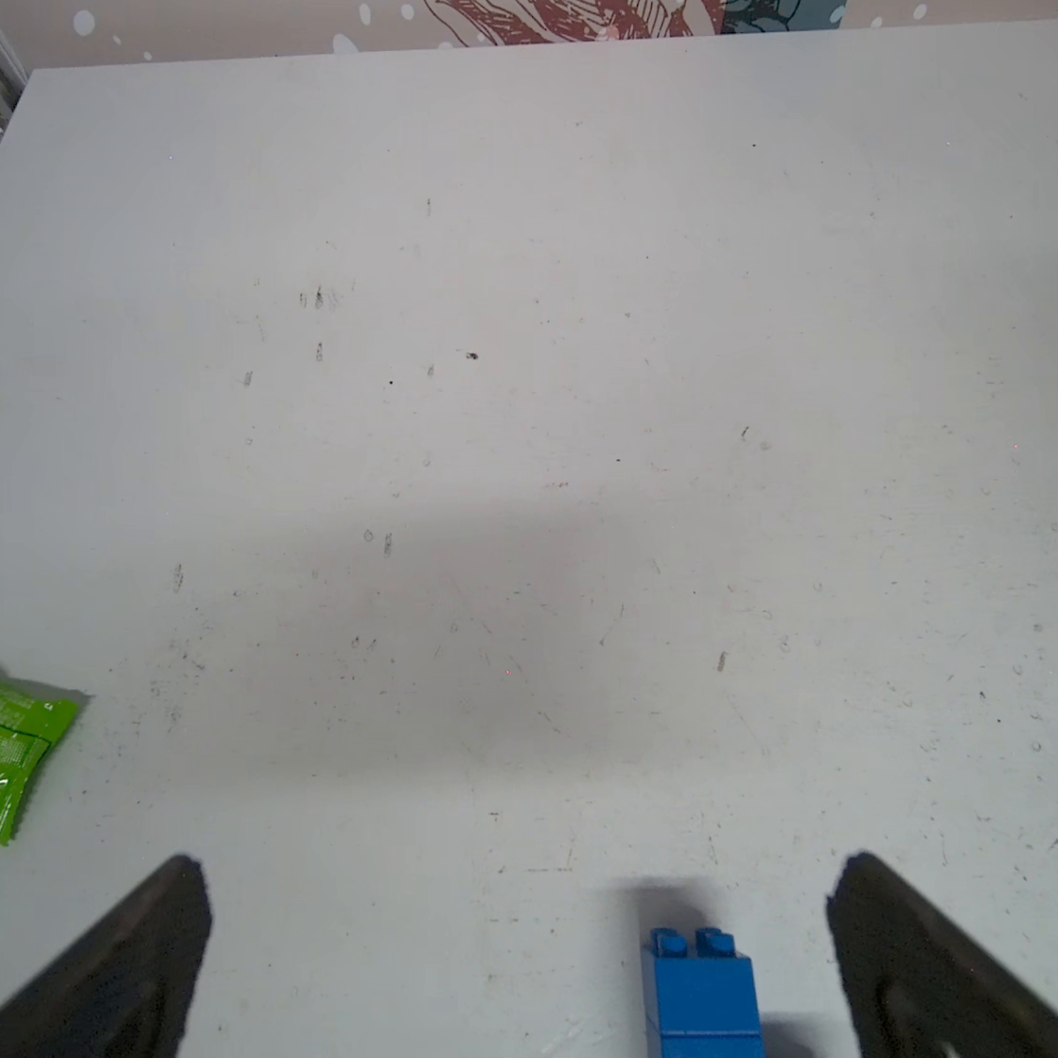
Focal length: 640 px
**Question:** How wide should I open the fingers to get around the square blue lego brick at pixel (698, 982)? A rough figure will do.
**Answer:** Approximately 35 mm.

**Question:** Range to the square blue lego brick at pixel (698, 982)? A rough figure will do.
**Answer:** Approximately 203 mm.

